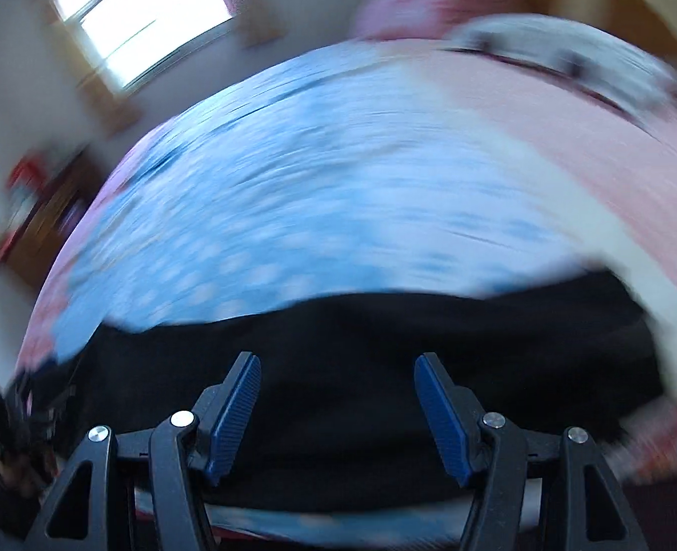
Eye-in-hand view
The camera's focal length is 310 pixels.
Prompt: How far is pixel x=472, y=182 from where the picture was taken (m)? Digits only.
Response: 0.291

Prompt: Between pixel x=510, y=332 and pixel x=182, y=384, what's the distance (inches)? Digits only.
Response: 11.8

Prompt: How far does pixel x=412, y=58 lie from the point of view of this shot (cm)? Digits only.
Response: 64.8

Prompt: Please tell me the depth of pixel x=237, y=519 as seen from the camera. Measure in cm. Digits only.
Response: 18.7

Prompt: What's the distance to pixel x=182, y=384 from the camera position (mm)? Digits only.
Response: 276

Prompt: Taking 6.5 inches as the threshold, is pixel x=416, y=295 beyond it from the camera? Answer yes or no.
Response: Yes.

